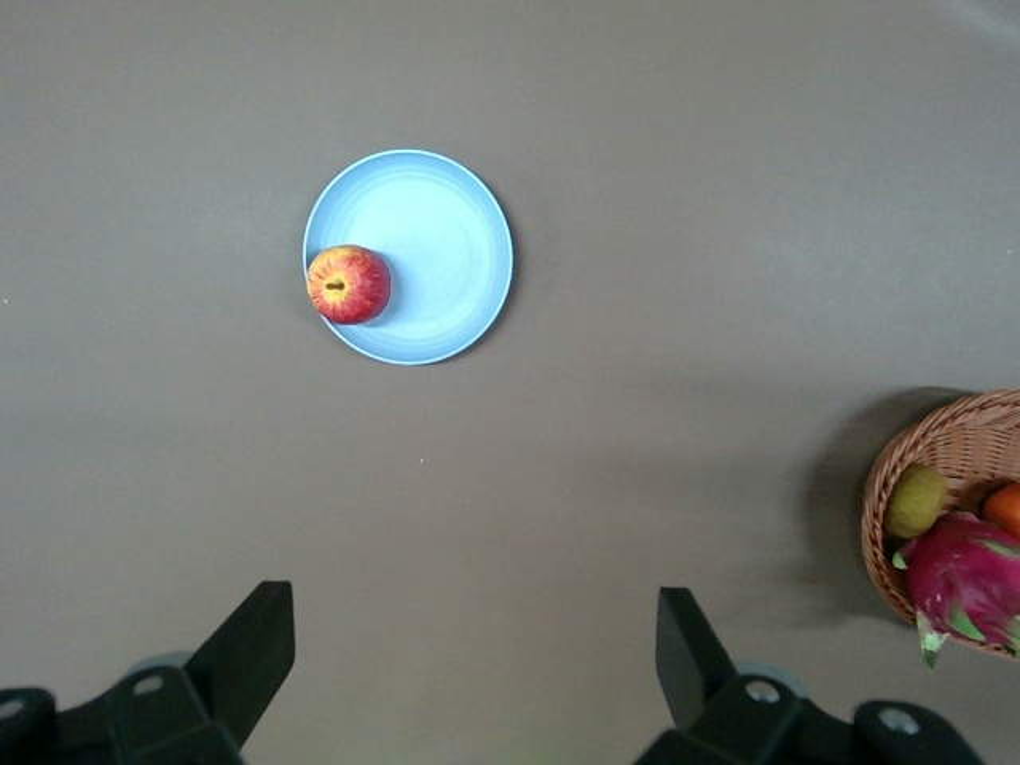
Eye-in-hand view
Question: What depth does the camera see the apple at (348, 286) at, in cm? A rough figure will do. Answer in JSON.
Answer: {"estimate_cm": 55}

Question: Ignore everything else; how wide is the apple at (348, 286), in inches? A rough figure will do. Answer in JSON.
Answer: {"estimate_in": 3}

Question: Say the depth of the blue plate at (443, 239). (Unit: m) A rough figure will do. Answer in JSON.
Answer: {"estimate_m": 0.59}

